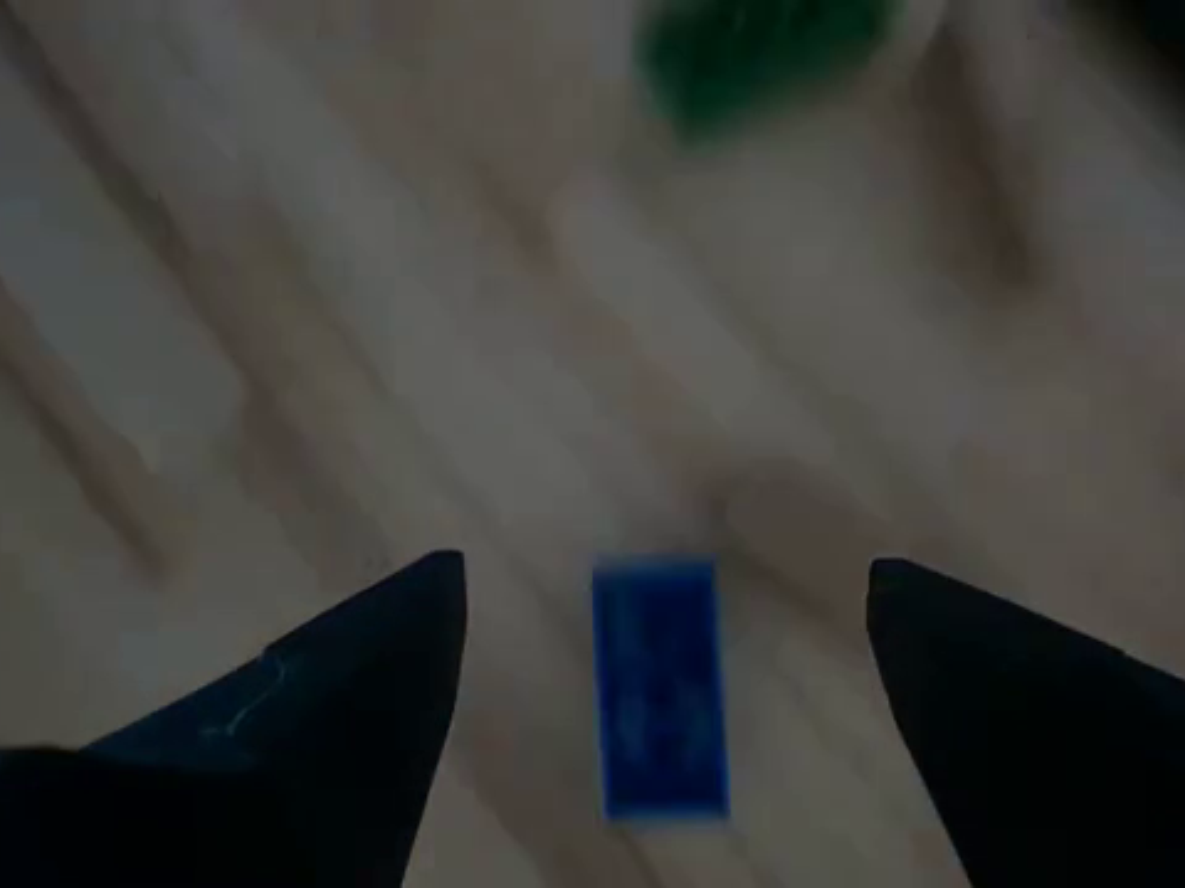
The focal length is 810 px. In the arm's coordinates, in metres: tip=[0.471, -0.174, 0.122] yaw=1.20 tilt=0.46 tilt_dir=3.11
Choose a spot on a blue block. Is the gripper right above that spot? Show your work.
Blue block: pixel (660, 686)
Where the gripper would land: (705, 543)
Gap right in the picture ≈ -0.010 m
Gap up in the picture ≈ -0.034 m
Picture right, in the arm's axes = (cos(yaw), sin(yaw)) = (cos(1.20), sin(1.20)) = (0.362, 0.932)
Picture up, in the arm's axes = (-sin(yaw), cos(yaw)) = (-0.932, 0.362)
Move = gap right × picture right + gap up × picture up = -0.010 × (0.362, 0.932) + (-0.034) × (-0.932, 0.362) = (0.028, -0.022) m
Target = tip + move = (0.471, -0.174) + (0.028, -0.022) = (0.499, -0.196) m
Distance to move = √(0.028² + (-0.022)²) = 0.036 m
Lined up (within 0.02 m)? 0.036 ≥ 0.02, so no
